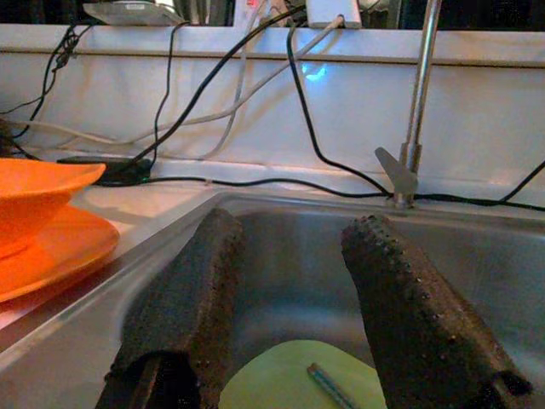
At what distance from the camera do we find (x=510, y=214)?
0.479 metres

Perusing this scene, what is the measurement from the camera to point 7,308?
7.49 inches

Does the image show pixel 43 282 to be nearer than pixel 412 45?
Yes

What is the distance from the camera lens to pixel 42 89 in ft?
1.956

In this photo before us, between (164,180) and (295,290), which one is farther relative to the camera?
(164,180)

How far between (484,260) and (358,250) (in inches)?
16.80

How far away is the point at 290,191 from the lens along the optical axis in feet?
1.768

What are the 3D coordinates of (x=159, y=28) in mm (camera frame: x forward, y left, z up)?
(516, 171, 259)

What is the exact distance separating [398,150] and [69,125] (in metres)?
0.563

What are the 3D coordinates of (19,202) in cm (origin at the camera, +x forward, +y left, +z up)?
(21.2, 15.8, -0.2)

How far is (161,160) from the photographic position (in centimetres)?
57.6

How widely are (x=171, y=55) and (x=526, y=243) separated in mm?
550

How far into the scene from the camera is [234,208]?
1.465ft

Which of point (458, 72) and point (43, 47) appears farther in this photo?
point (43, 47)

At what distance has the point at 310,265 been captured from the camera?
46.9cm

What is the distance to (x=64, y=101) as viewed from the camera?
595 millimetres

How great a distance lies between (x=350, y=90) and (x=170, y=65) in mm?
285

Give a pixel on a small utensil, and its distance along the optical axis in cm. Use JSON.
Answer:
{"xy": [328, 383], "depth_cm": 36.2}
